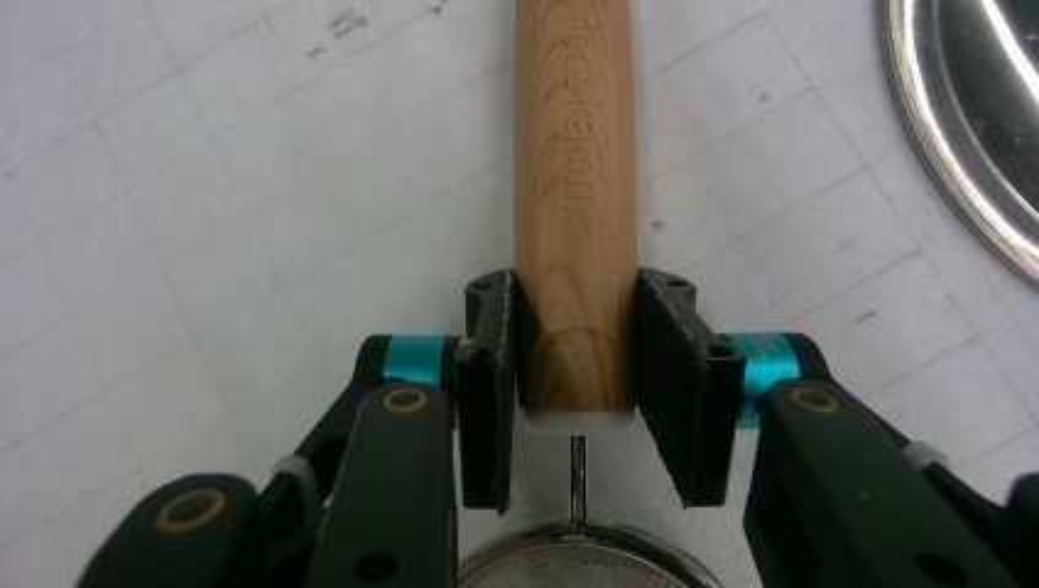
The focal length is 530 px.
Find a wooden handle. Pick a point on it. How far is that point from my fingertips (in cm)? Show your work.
Where the fingertips would meet: pixel (561, 324), depth: about 11.2 cm
Wooden handle: pixel (574, 104), depth: about 8.8 cm
Ahead = object depth - fingertip depth = 8.8 - 11.2 = -2.4 cm
Right of the fingertips: about 0.0 cm
Down from the fingertips: about -3.8 cm
Straight-line distance = sqrt(ahead^2 + right^2 + down^2) = sqrt((-2.4)^2 + 0.0^2 + (-3.8)^2) = 4.5 cm
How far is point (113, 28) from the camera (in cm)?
12.8
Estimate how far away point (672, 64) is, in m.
0.114
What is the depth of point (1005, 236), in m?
0.102
